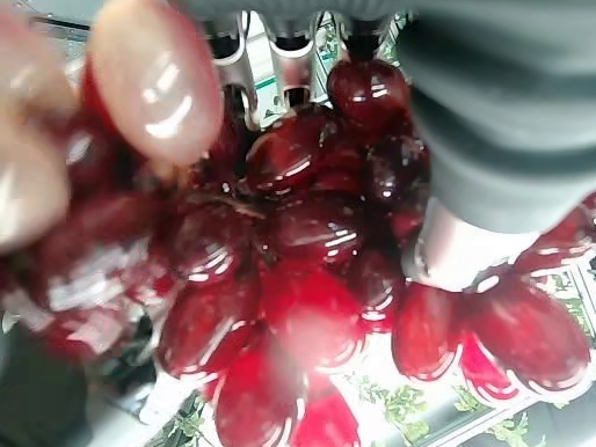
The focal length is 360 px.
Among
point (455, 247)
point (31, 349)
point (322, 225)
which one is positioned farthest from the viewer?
point (31, 349)

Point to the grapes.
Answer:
(304, 288)

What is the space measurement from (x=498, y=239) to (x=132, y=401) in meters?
0.130

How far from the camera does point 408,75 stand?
62 millimetres

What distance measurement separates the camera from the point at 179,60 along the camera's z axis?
0.091 meters

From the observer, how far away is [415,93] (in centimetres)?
6.4

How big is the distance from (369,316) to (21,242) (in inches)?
3.54

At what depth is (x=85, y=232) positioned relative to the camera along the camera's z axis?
9.7 centimetres

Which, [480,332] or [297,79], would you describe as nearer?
[480,332]

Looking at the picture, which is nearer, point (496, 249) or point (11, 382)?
point (496, 249)

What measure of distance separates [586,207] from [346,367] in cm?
8.5

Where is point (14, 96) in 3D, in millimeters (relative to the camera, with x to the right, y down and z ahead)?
(-65, -29, 93)

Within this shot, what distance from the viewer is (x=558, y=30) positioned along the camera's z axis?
0.139 ft

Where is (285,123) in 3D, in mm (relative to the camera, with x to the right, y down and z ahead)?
(-4, -35, 131)

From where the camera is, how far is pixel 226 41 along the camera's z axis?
0.120 m

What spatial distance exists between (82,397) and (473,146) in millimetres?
148

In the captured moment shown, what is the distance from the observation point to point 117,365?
135mm

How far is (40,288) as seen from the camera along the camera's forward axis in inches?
3.77
